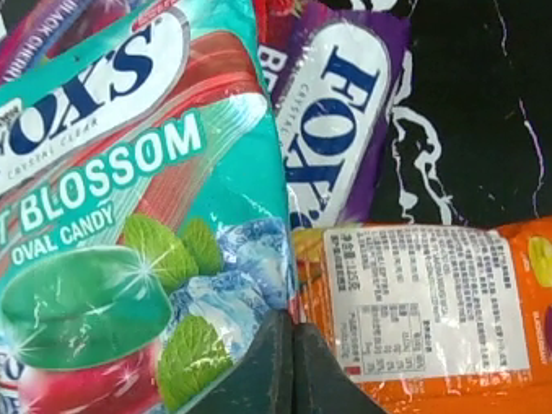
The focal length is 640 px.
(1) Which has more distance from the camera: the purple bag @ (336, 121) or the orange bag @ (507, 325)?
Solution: purple bag
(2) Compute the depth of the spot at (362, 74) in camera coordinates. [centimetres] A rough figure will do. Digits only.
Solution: 23
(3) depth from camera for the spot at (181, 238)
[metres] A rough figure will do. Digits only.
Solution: 0.16
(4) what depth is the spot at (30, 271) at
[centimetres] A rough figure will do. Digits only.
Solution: 17
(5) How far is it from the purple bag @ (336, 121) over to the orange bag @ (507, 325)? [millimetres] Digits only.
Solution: 89
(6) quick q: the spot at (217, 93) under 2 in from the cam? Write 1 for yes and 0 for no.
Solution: 0
